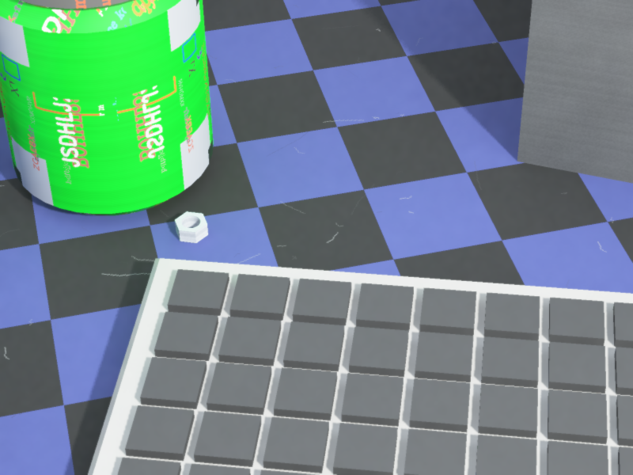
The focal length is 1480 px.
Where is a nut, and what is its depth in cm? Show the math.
Pixel: (189, 222)
Endpoints: (175, 229), (206, 226)
Apparent span = √((206 − 175)² + (229 − 226)²) = 31 px
Actual span ≈ 1.0 cm
Distance from the camera = focal length × actual span / apparent span = 1480 × 1.0 / 31 = 47.7 cm
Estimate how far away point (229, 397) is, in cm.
41.5
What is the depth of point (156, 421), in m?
0.409
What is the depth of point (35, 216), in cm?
50.2
